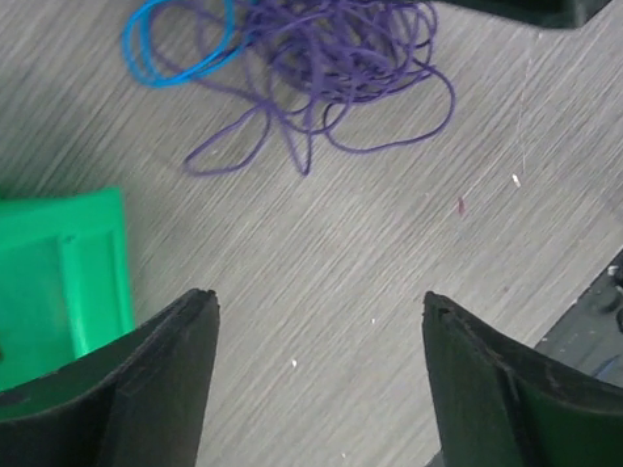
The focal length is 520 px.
From the lens, pixel x=554, y=29 is about 10.2 cm away.
In this photo, of pixel x=68, y=131 and pixel x=606, y=228, the one closer to the camera is pixel x=68, y=131.
Depth-wise, of pixel x=161, y=214 and pixel x=112, y=266, the nearer is pixel x=112, y=266.
The estimated depth of pixel x=597, y=43 from the camera is 26.5 cm.
From where the picture was taken, pixel x=618, y=272 is about 31.9 cm away.
